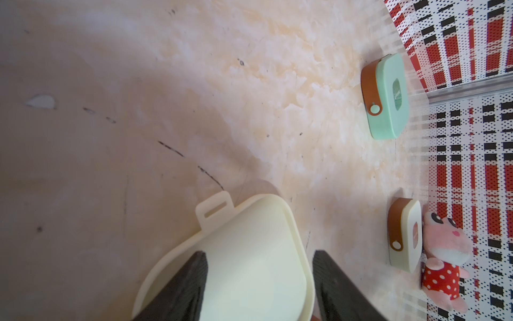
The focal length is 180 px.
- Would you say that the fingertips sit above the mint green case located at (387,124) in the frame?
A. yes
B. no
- B
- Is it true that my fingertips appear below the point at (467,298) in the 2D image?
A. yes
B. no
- B
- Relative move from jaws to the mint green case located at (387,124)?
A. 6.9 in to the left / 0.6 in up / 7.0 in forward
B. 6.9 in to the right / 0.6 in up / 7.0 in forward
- B
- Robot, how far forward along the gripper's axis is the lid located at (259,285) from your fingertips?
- 0.5 in
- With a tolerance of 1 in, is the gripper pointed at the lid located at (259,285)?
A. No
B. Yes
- A
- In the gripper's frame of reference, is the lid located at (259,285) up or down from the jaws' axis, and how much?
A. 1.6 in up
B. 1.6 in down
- B
